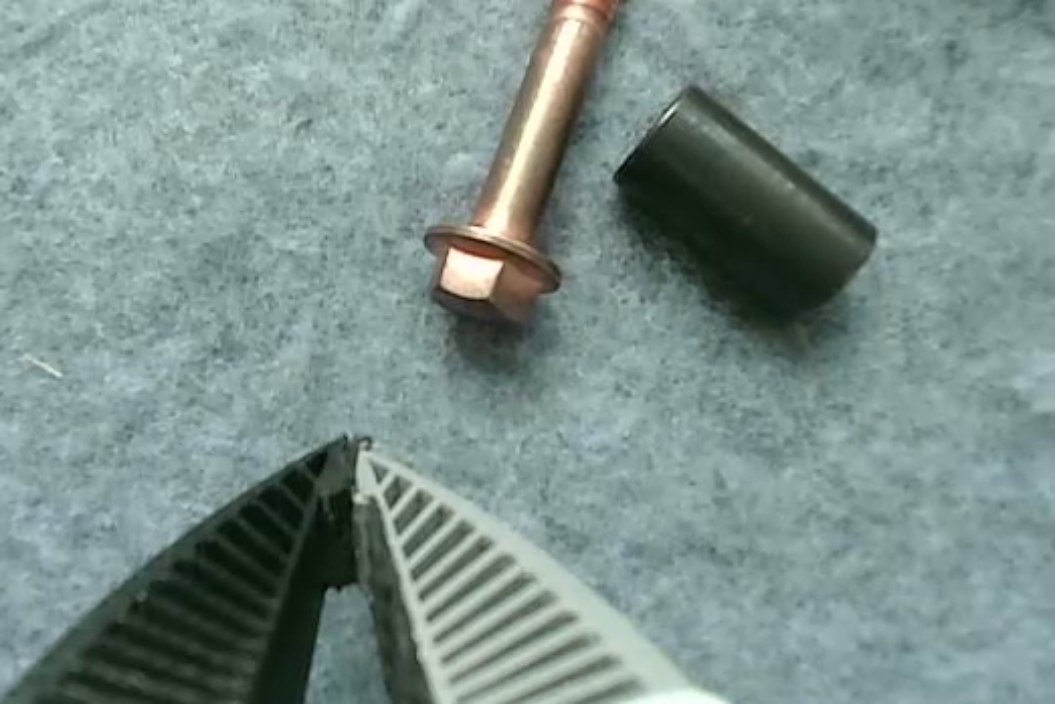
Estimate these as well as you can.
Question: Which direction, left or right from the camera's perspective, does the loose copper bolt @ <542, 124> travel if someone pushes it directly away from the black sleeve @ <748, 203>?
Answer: left

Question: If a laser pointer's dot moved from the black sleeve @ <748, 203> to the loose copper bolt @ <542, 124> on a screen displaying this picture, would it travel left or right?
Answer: left

